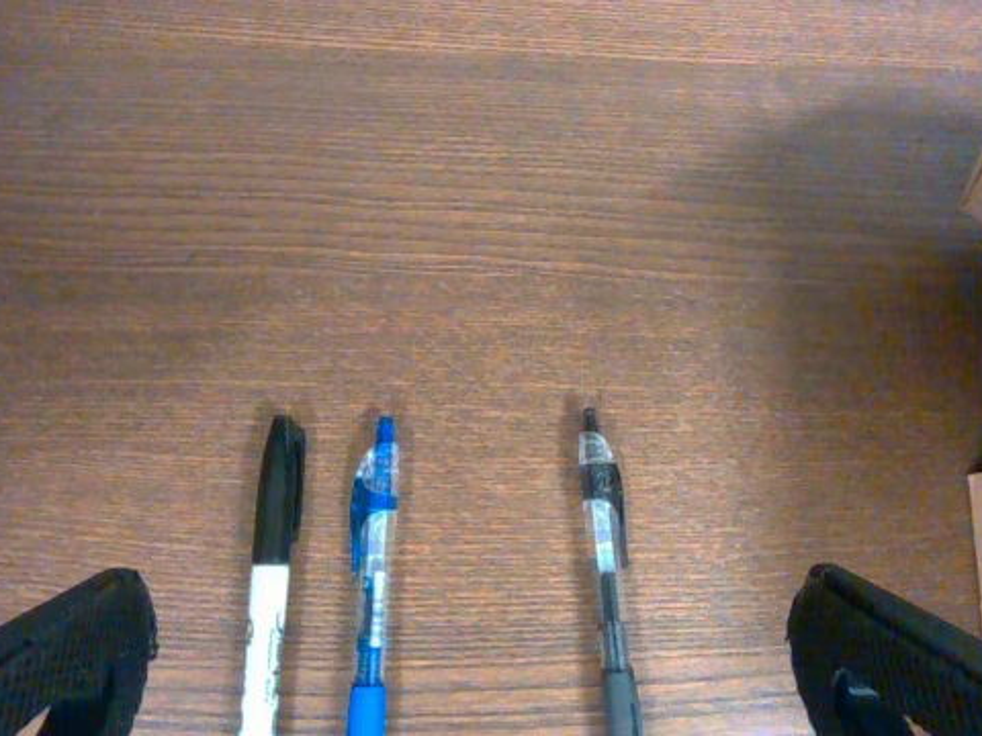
- What distance along the pointing axis separates the jaws from the blue pen @ (373,501) in inches? Leave out the unit.
= 4.4
- Lateral offset direction of the dark slim pen @ (600,477) relative to the TCP: left or right?
= right
- How far past the fingertips, in the pointing direction, is the dark slim pen @ (600,477) in inches? Leave out the unit.
= 4.8
- find the forward offset of the black-capped white marker from the fingertips along the gripper's axis
I need it in inches. Leave out the unit.
= 4.8
- How far do I shift left or right to line up with the blue pen @ (373,501) in inches?
= left: 1.4
